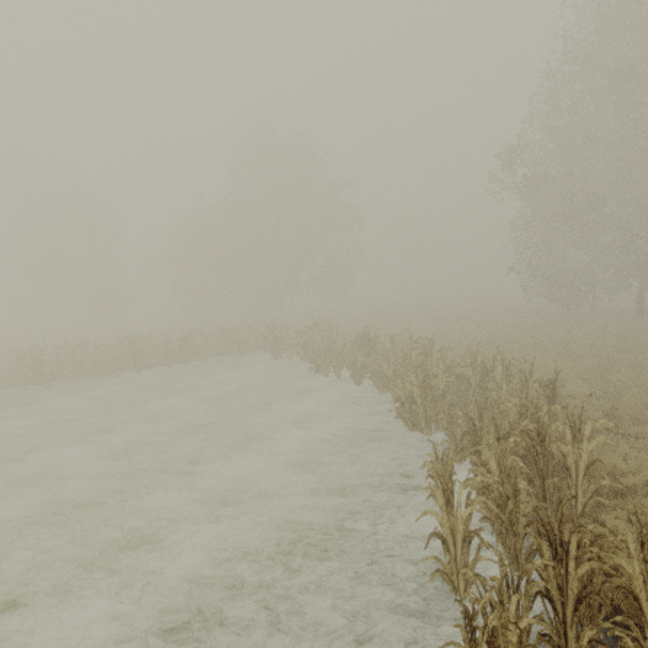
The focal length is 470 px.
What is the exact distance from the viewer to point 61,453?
1320 cm

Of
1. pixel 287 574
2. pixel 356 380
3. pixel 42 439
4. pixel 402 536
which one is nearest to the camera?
pixel 287 574

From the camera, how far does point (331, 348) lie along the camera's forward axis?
20.8m

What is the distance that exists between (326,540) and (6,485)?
8.62m

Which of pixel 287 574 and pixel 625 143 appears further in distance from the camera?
pixel 625 143

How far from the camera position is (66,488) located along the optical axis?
1093cm

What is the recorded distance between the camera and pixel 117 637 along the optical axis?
6.05 meters

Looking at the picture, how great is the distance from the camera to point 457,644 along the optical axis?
4.31 meters

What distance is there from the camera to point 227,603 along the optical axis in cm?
658

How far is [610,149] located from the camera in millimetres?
27811

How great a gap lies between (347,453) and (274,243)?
33.6 m

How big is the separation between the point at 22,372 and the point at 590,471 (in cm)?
2164

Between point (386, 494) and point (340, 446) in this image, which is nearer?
point (386, 494)

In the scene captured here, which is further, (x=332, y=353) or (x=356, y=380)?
(x=332, y=353)

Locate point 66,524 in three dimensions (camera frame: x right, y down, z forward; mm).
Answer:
(-5302, 4125, 9215)

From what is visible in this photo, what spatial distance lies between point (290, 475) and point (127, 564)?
4066mm

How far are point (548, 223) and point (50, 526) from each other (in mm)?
30847

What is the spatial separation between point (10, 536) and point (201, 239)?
113ft

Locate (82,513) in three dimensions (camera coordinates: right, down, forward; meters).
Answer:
(-5.21, 4.07, 9.68)

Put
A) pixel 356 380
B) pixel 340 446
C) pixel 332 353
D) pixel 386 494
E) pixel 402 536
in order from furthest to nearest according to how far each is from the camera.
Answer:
pixel 332 353 > pixel 356 380 > pixel 340 446 > pixel 386 494 > pixel 402 536
